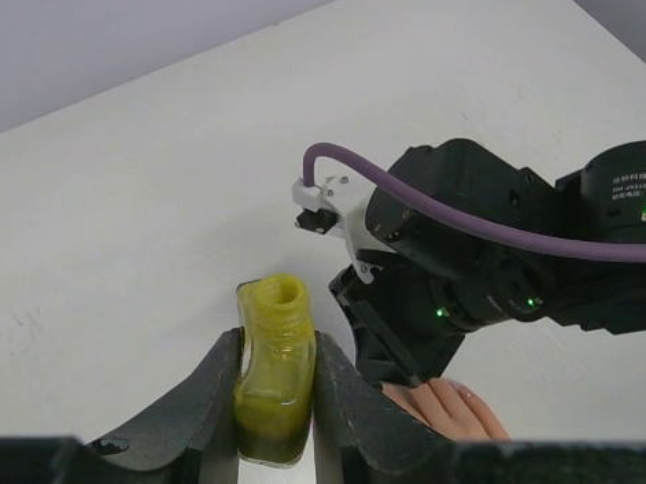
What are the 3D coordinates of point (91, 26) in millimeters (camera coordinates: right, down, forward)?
(-247, -229, 570)

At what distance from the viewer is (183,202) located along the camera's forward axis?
576 millimetres

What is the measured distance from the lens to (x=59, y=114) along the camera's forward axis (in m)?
0.613

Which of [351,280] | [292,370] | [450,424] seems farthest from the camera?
[450,424]

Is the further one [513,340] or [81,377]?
[513,340]

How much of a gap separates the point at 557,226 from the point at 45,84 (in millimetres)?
548

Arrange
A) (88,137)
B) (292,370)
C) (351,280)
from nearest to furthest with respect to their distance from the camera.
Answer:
1. (292,370)
2. (351,280)
3. (88,137)

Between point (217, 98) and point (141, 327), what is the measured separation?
29.7 centimetres

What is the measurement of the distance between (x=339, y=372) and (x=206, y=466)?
3.9 centimetres

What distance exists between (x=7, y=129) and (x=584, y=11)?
78.0cm

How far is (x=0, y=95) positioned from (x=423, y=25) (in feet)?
1.746

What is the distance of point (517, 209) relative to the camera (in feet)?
0.911

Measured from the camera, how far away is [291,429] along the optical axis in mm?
114

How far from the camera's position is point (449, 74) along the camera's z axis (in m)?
0.714

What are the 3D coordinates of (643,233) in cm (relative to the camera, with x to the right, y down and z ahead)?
(14.0, -0.3, 24.4)

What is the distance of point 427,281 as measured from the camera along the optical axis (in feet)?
1.137

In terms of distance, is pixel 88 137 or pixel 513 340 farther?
pixel 88 137

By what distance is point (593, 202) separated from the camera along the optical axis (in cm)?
26.7

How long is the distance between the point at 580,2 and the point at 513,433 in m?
0.668

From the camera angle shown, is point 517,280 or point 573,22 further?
point 573,22

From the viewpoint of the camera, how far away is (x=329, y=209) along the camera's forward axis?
364 mm

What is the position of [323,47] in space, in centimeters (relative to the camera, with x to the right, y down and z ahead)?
(-0.1, -25.0, 71.2)

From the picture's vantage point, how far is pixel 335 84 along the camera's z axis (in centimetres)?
68.3
